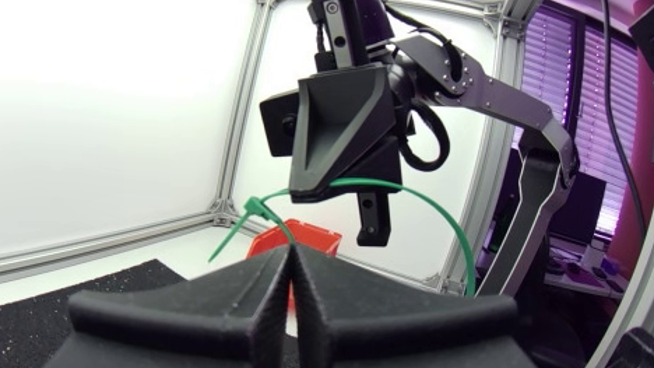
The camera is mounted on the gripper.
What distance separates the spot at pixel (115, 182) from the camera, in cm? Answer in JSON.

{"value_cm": 59.4}

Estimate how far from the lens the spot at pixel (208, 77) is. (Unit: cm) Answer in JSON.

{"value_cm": 78.7}

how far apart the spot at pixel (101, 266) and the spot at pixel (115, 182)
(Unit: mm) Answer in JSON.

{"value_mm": 193}

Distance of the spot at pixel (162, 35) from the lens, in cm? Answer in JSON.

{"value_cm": 59.1}

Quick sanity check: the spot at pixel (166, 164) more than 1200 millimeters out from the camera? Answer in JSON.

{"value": false}

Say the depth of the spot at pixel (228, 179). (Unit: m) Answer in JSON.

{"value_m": 0.960}

